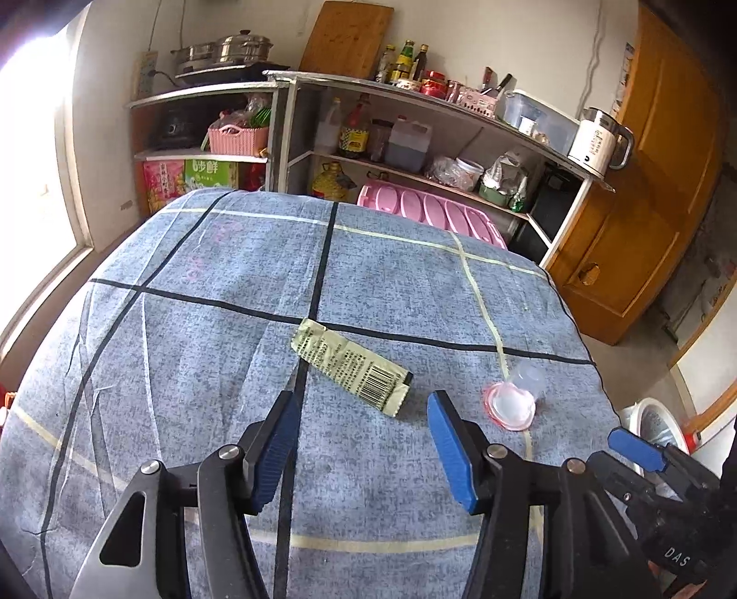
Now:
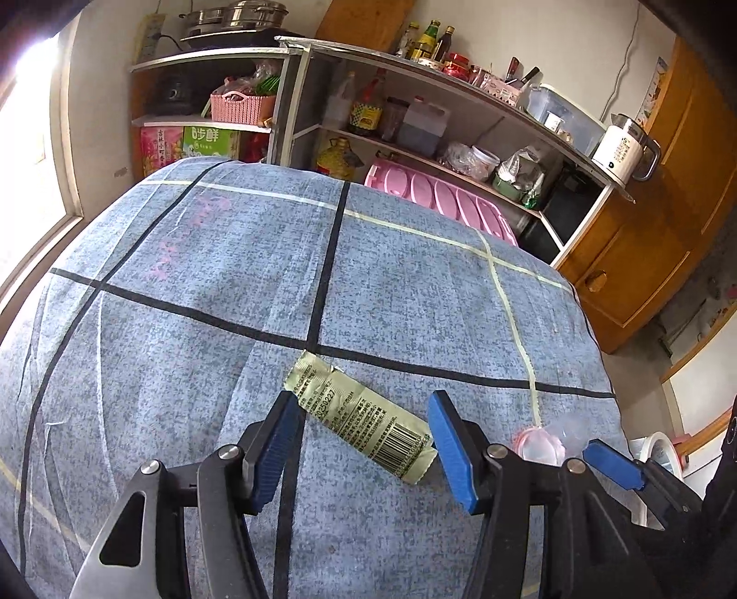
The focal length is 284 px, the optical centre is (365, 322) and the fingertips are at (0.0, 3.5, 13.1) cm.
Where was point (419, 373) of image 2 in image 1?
[397, 340]
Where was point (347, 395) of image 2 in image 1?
[336, 347]
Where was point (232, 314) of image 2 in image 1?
[251, 303]
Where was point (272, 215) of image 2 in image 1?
[276, 233]
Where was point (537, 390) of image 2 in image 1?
[505, 353]
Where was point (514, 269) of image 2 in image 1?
[486, 261]
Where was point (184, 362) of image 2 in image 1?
[216, 337]
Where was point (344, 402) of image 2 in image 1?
[335, 352]
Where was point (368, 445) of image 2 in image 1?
[354, 384]
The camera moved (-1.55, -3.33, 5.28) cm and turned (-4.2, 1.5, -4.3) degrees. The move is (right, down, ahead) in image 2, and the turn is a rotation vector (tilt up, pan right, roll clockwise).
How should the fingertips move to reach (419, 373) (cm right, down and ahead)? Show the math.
Match in image 1: (397, 340)
Lens distortion: small
Without the rotation = (397, 340) rotated by (4.2, -1.5, 4.3) degrees = (389, 321)
Parallax in y = 321 - 373 = -52 px
Pixels from centre = 321 - 322 = -1 px
Depth = (focal length · move down - pixels from centre · move ahead) / parallax = (284 · (-3.33) - (-1) · 5.28) / (-52) = (-945.72 - (-5.28)) / (-52) = -940.44 / (-52) = 18.1 cm
Right of the camera ≈ 3.6 cm
Down from the camera ≈ 3.4 cm
From the fingertips = (right, down, depth) - fingertips = (3.6, 3.4, 18.1) - (0.0, 3.5, 13.1) = (3.6, -0.1, 5.0) cm
Between the fingers? no
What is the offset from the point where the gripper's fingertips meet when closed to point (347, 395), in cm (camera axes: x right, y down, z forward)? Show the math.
Match in image 1: (336, 347)
Lens distortion: small
Without the rotation = (336, 347) rotated by (4.2, -1.5, 4.3) degrees = (328, 324)
Parallax in y = 324 - 395 = -71 px
Pixels from centre = 324 - 322 = 2 px
Depth = (focal length · move down - pixels from centre · move ahead) / parallax = (284 · (-3.33) - 2 · 5.28) / (-71) = (-945.72 - 10.56) / (-71) = -956.28 / (-71) = 13.5 cm
Right of the camera = (x - centre x) · depth / focal length = (347 - 365) · 13.5 / 284 = -0.9 cm
Down from the camera = (y - centre y) · depth / focal length = (395 - 322) · 13.5 / 284 = 3.5 cm
From the fingertips = (right, down, depth) - fingertips = (-0.9, 3.5, 13.5) - (0.0, 3.5, 13.1) = (-0.9, 0.0, 0.4) cm
Between the fingers? yes
